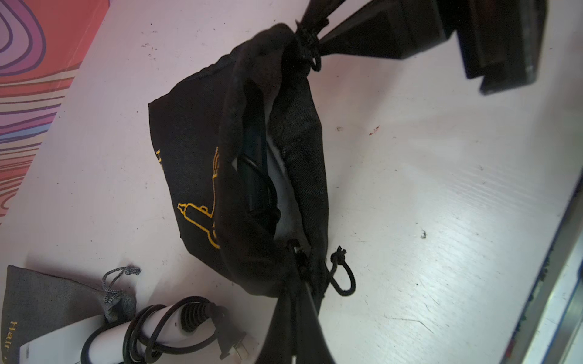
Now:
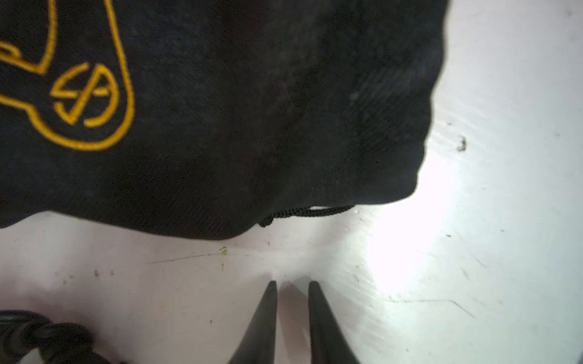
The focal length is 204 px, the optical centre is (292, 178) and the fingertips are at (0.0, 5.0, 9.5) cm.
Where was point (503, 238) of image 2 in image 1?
[448, 289]
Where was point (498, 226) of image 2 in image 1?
[445, 282]
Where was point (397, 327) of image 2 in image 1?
[388, 332]
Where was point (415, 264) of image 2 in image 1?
[399, 298]
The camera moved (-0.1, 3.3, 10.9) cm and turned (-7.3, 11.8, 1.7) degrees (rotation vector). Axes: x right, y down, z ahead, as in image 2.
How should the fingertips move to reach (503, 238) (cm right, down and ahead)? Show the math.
Same point in image 1: (448, 289)
Lens distortion: small
Corrected for the turn = (448, 289) rotated by (7.3, -11.8, -1.7) degrees = (386, 244)
Shift in x = 386 - 503 = -117 px
Pixels from centre = 386 - 292 = 94 px
Depth = (focal length · move right - pixels from centre · move ahead) / shift = (204 · (-0.1) - 94 · 10.9) / (-117) = (-20.4 - 1024.6) / (-117) = -1045 / (-117) = 8.9 cm
Right of the camera = (x - centre x) · depth / focal length = (503 - 292) · 8.9 / 204 = 9.2 cm
Down from the camera = (y - centre y) · depth / focal length = (238 - 178) · 8.9 / 204 = 2.6 cm
From the fingertips = (right, down, depth) - fingertips = (9.2, 2.6, 8.9) - (0.0, 5.0, 9.5) = (9.2, -2.4, -0.6) cm
Between the fingers? no
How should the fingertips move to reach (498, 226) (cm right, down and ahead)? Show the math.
Same point in image 1: (445, 282)
Lens distortion: small
Corrected for the turn = (445, 282) rotated by (7.3, -11.8, -1.7) degrees = (384, 238)
Shift in x = 384 - 498 = -114 px
Pixels from centre = 384 - 292 = 92 px
Depth = (focal length · move right - pixels from centre · move ahead) / shift = (204 · (-0.1) - 92 · 10.9) / (-114) = (-20.4 - 1002.8) / (-114) = -1023.2 / (-114) = 9.0 cm
Right of the camera = (x - centre x) · depth / focal length = (498 - 292) · 9.0 / 204 = 9.1 cm
Down from the camera = (y - centre y) · depth / focal length = (226 - 178) · 9.0 / 204 = 2.1 cm
From the fingertips = (right, down, depth) - fingertips = (9.1, 2.1, 9.0) - (0.0, 5.0, 9.5) = (9.1, -2.9, -0.5) cm
Between the fingers? no
